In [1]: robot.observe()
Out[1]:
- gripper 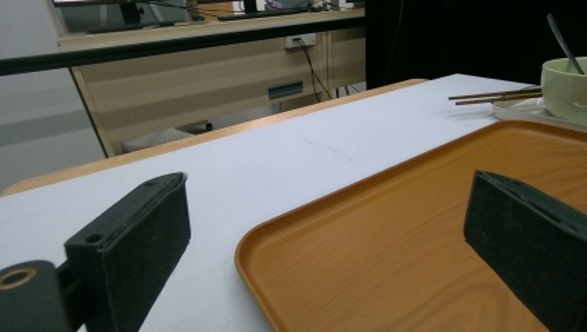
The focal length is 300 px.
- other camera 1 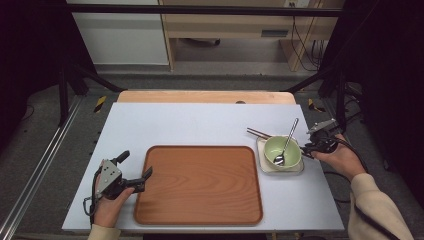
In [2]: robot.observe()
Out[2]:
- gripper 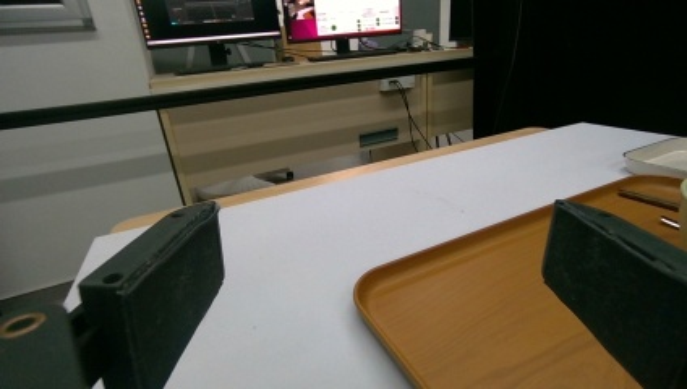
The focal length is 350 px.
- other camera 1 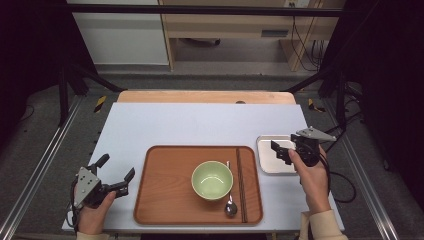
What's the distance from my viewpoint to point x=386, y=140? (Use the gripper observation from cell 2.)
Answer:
About 165.5 centimetres from the camera.
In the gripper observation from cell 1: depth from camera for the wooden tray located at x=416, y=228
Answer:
Close to 22.2 centimetres.
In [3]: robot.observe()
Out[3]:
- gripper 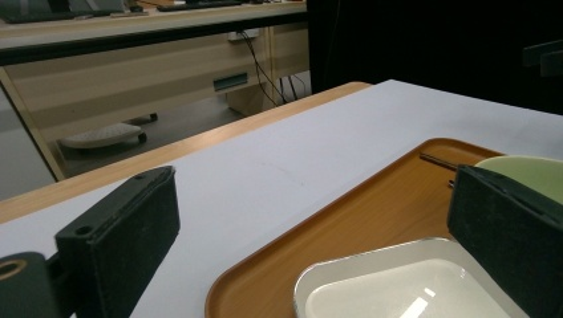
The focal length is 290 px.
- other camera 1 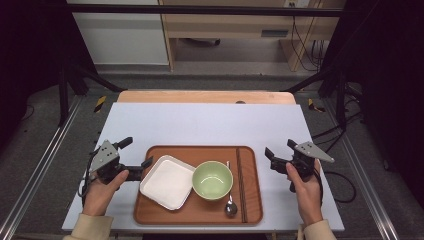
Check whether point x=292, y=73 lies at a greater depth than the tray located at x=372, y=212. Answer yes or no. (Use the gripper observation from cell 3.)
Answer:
Yes.
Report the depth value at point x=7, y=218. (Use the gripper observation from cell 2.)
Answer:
Its depth is about 112.4 centimetres.
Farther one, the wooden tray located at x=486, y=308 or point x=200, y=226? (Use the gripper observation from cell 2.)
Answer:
Looks like the wooden tray located at x=486, y=308.
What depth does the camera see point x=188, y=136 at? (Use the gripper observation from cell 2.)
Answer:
The depth is 130.9 centimetres.
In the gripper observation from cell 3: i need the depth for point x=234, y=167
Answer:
Depth: 38.5 centimetres.
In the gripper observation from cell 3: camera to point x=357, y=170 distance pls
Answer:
Depth: 36.5 centimetres.
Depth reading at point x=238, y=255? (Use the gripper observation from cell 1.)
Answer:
Roughly 19.7 centimetres.
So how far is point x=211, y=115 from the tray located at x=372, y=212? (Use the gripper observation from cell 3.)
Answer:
Best guess: 190.3 centimetres.
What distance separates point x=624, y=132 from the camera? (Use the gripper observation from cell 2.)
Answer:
58.0 centimetres.
